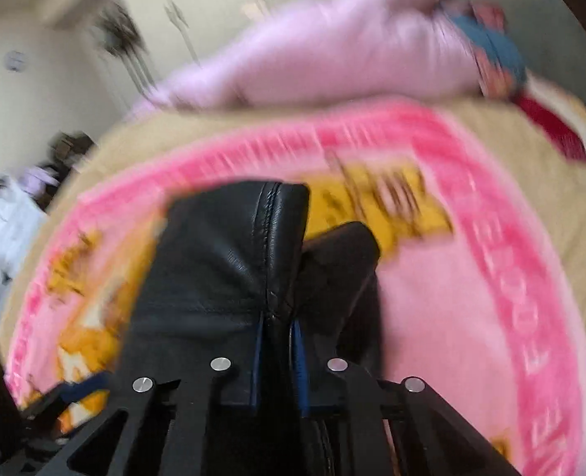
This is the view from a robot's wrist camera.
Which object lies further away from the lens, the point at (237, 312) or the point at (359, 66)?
the point at (359, 66)
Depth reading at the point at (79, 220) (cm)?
54.2 cm
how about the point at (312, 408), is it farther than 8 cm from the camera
no
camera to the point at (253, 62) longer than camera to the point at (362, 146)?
yes
